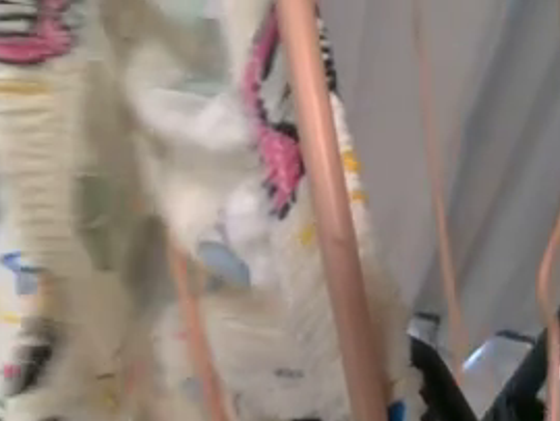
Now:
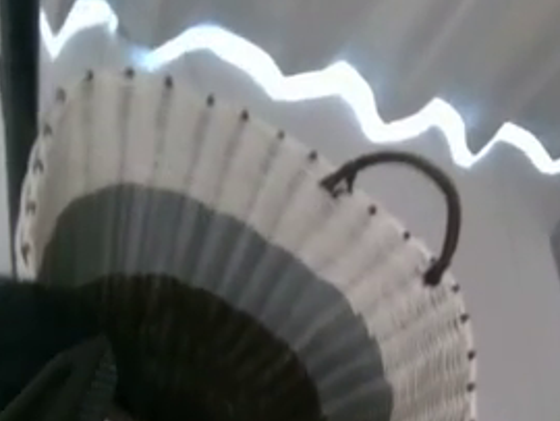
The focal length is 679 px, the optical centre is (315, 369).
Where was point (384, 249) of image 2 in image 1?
out of view
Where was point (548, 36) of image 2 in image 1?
out of view
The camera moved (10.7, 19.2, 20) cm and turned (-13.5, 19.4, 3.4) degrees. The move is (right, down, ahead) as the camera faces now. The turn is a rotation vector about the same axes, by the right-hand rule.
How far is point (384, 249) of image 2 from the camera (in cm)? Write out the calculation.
Match in image 1: out of view, so can't triangulate
Depth ≈ 71.7 cm
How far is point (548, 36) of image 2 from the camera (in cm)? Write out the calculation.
Match in image 1: out of view, so can't triangulate
Depth ≈ 122.1 cm
